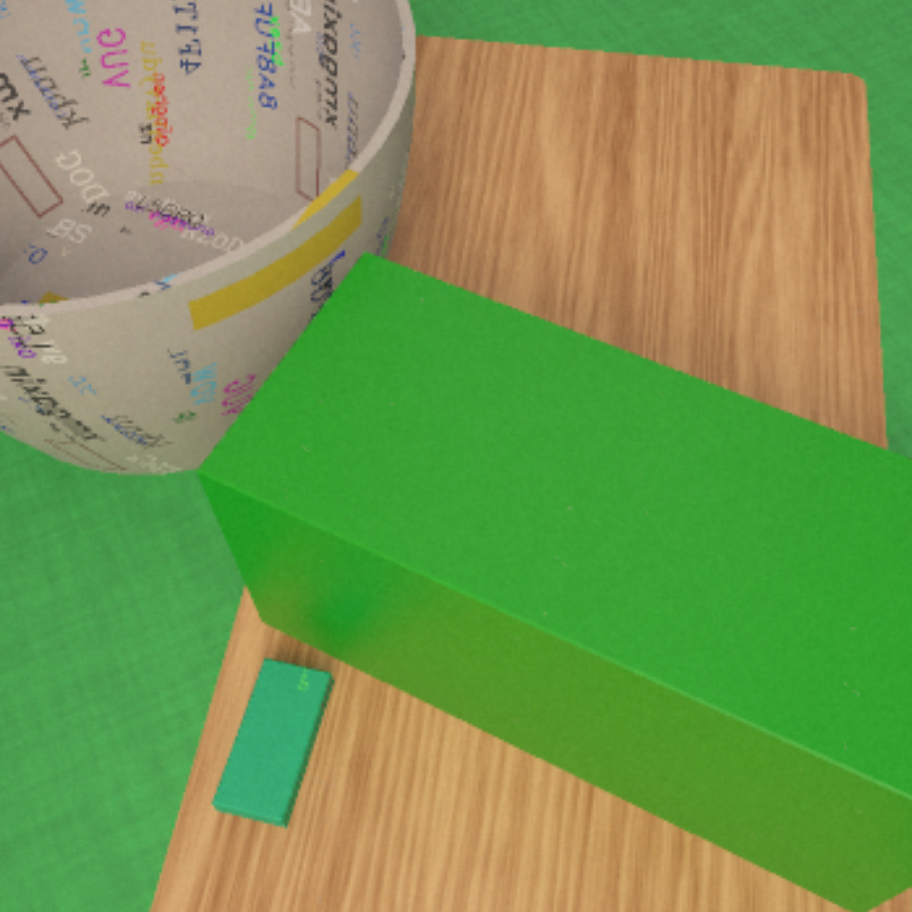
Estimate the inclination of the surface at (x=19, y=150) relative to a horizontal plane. approximately 73 degrees
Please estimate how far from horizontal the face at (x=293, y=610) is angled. approximately 90 degrees
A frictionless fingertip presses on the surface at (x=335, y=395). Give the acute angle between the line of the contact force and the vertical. approximately 0 degrees
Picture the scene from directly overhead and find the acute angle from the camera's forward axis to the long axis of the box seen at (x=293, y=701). approximately 16 degrees
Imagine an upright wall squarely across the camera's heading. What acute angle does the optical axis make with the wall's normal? approximately 56 degrees
